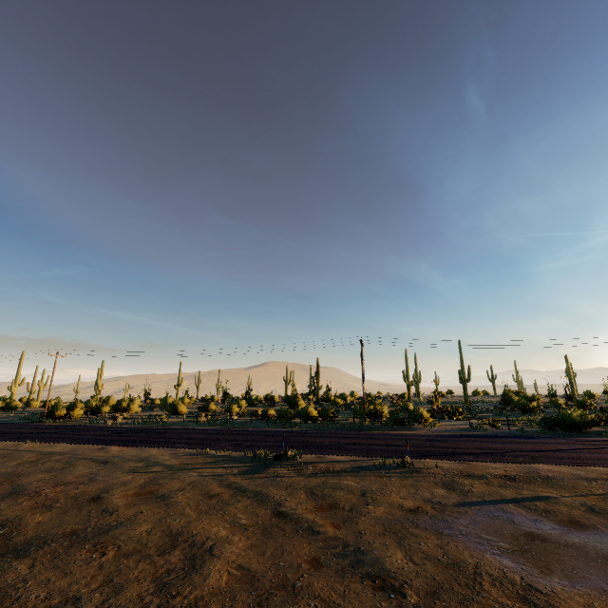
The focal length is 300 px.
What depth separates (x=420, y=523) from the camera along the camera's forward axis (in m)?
8.96

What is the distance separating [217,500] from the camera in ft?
36.1

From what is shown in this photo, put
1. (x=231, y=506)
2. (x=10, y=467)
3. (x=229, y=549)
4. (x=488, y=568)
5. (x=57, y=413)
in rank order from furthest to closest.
(x=57, y=413) > (x=10, y=467) > (x=231, y=506) > (x=229, y=549) > (x=488, y=568)

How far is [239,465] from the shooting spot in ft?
50.2

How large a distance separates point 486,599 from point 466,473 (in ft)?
28.2

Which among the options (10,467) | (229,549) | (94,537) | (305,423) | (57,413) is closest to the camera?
(229,549)

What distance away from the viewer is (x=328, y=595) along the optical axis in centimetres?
602

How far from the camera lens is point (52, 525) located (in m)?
9.27

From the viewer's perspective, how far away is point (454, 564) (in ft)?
22.8

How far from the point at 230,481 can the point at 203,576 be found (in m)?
6.59

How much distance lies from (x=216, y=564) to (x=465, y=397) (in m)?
48.4

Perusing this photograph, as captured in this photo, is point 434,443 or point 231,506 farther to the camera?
point 434,443

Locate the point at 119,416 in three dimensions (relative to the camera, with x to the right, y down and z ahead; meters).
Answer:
(-22.34, 13.61, 36.75)

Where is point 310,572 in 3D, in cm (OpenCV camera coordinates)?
(14, 600, 679)

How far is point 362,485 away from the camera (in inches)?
476

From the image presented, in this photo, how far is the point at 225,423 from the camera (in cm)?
2970

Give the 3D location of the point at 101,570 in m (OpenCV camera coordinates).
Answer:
(-4.65, 6.11, 6.97)

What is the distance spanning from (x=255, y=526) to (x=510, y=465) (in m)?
12.7

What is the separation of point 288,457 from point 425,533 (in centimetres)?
874

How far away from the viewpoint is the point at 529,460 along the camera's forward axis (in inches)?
596

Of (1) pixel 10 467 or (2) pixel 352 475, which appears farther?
(1) pixel 10 467

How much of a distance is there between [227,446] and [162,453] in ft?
12.2

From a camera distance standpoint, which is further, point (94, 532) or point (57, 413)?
point (57, 413)
